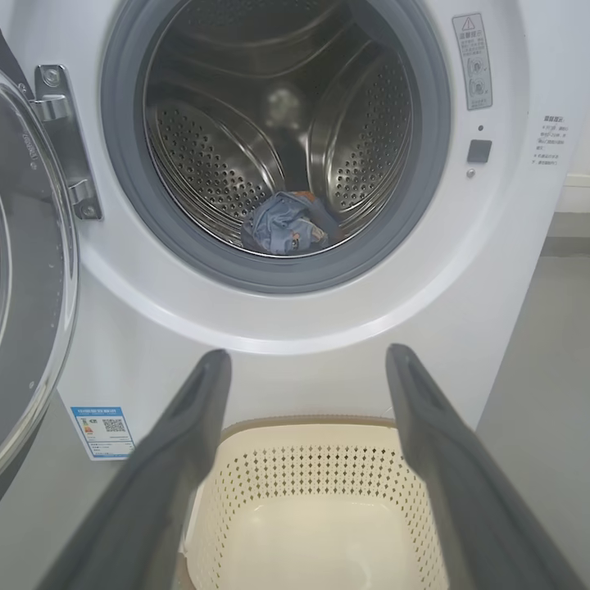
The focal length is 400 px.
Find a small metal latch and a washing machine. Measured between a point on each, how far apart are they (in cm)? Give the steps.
Small metal latch: at (55, 105), depth ≈ 32.4 cm
Washing machine: at (339, 103), depth ≈ 59.4 cm
Gap across the image ≈ 28.1 cm
Depth gap = 59.4 - 32.4 = 27.0 cm
Straight-line distance = √(gap across the image² + depth gap²) = √(28.1² + 27.0²) = 39.0 cm
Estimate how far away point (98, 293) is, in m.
0.417
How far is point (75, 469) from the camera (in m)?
0.555
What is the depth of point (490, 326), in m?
0.481
